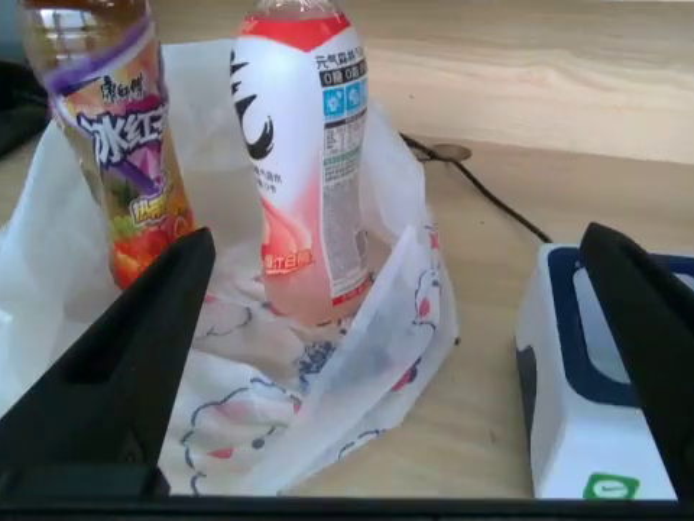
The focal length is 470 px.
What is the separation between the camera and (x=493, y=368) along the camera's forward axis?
0.928ft

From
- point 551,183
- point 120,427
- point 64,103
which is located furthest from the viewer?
point 551,183

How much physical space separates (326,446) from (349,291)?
10.0 cm

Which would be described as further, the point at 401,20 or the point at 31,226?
the point at 401,20

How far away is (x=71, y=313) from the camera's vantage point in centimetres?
30.2

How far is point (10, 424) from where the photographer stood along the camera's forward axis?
2.66 inches

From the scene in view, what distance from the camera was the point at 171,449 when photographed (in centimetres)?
24.1

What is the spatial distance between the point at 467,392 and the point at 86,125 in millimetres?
258

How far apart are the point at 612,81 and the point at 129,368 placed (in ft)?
1.721

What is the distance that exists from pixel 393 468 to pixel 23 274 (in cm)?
23.3

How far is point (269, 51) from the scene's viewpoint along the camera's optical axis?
0.687 feet

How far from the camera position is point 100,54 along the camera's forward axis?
240 mm

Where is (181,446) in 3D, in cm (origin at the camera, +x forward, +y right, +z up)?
(24.2, -8.4, -9.4)

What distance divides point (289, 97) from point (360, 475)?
0.185 meters

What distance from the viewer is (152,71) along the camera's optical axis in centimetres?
26.5

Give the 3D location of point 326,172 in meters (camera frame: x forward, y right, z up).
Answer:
(0.244, -0.010, 0.045)

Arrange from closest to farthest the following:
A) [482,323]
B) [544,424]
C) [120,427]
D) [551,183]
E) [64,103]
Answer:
[120,427], [544,424], [64,103], [482,323], [551,183]

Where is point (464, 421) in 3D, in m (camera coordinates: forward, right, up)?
(0.256, 0.065, -0.088)

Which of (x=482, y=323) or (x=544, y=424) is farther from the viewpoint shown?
(x=482, y=323)

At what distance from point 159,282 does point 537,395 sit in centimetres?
19.1

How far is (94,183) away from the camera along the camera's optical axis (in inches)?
11.26

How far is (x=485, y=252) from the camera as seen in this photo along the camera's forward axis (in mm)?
377

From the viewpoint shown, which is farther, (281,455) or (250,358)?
(250,358)
